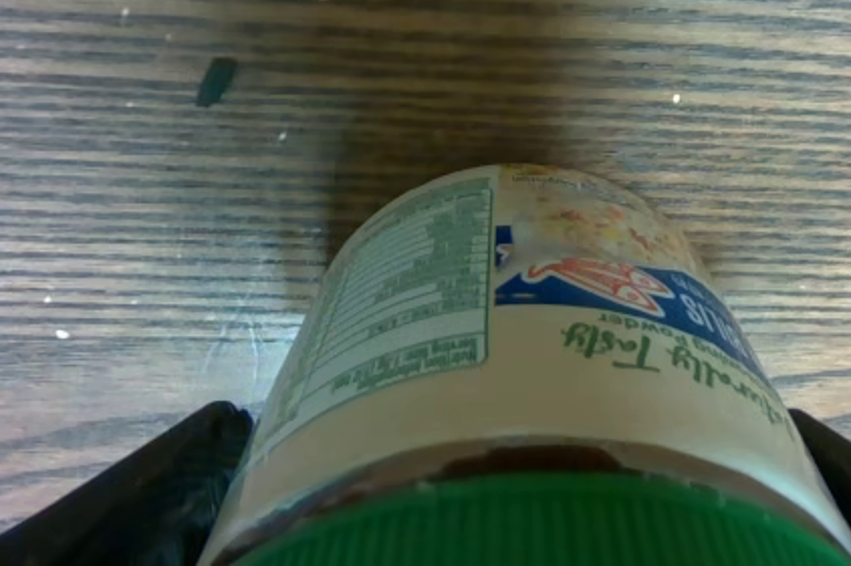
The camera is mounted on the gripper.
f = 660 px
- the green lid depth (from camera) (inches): 2.0
